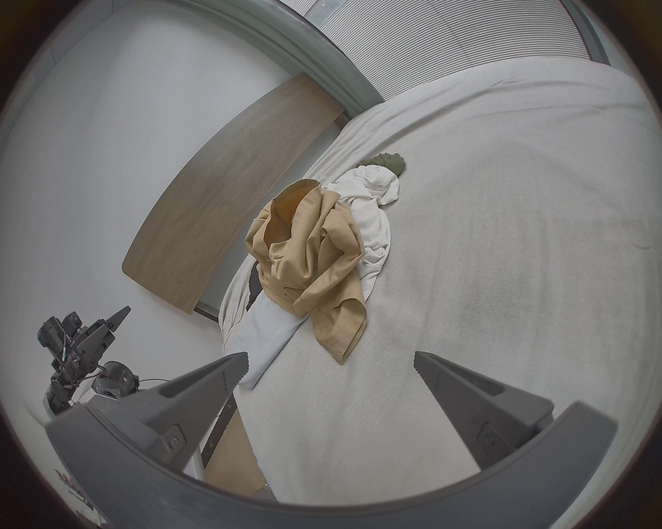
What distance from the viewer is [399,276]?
213 millimetres

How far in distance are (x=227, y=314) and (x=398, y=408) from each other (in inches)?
26.63

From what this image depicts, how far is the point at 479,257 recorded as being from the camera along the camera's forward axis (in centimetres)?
15.0

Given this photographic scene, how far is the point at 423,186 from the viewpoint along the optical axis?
0.845 feet

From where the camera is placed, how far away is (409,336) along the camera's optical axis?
166 mm

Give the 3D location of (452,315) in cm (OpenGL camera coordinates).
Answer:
(11.6, -4.8, -14.6)

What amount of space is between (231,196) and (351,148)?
558 mm

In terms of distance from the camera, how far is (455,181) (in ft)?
0.704

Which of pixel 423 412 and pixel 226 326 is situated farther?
pixel 226 326

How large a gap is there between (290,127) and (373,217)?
91.3 centimetres

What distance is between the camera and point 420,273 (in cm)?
19.3

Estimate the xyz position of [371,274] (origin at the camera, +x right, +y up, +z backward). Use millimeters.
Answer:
(55, -13, -238)

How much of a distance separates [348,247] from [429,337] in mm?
138

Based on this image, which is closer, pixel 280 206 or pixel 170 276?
pixel 280 206

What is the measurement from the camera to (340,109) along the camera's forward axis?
952mm

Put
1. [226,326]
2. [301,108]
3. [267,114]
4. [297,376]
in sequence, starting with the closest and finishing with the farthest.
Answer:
1. [297,376]
2. [226,326]
3. [267,114]
4. [301,108]

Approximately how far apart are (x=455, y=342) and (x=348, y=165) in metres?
0.529

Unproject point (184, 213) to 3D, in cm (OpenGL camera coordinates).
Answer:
(-62.8, 22.3, -62.4)

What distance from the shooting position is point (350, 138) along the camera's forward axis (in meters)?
0.705

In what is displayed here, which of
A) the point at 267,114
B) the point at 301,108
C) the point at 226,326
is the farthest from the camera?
the point at 301,108

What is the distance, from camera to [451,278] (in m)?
0.164

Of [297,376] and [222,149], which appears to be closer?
[297,376]

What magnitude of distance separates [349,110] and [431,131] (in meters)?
0.961
